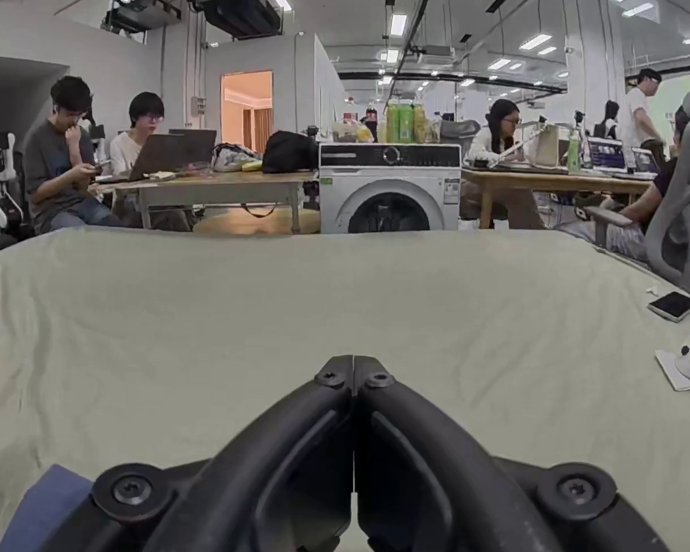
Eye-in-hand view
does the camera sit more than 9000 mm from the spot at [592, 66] No.
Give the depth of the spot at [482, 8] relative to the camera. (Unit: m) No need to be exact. The spot at [482, 8] sits about 5.72 m away.
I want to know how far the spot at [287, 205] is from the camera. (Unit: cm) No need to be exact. Roughly 137 cm from the viewpoint.
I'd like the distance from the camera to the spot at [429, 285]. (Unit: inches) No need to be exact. It's roughly 24 in from the lens.
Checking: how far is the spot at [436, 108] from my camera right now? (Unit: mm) The depth is 7097 mm.
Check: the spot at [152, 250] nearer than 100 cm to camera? Yes.
